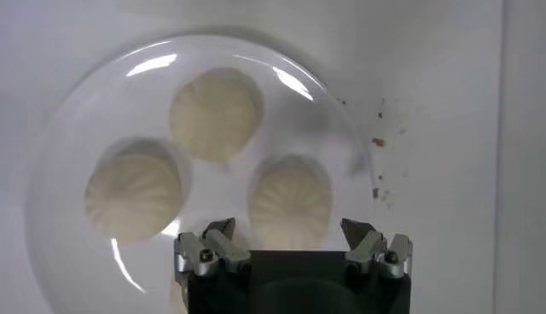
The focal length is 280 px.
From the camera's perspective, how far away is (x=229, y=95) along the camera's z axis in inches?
10.44

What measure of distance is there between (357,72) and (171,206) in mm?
229

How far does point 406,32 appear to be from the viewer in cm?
29.5

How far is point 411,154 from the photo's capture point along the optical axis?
295mm

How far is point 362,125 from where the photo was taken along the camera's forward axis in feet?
0.95

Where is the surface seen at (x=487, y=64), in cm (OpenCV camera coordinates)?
(23.4, -10.4, 30.6)

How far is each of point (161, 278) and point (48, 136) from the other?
6.32 inches

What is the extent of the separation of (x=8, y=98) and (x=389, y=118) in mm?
364

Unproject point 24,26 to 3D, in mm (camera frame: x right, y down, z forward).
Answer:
(-230, -121, 254)

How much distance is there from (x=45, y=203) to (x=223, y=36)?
0.22 meters

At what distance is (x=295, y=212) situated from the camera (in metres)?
0.28

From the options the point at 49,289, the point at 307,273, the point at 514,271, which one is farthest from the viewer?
the point at 514,271

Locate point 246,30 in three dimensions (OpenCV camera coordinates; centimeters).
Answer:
(-2.9, -12.7, 27.6)

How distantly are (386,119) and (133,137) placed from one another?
0.826 feet

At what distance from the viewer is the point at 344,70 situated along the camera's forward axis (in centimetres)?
28.7

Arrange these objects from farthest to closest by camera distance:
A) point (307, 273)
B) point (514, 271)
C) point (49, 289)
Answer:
1. point (514, 271)
2. point (49, 289)
3. point (307, 273)

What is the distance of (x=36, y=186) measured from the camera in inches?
9.55

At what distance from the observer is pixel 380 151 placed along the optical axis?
0.29m

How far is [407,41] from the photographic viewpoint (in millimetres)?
295

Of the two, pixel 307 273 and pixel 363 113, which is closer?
pixel 307 273

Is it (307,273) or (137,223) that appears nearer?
(307,273)

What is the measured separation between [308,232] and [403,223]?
0.10 metres
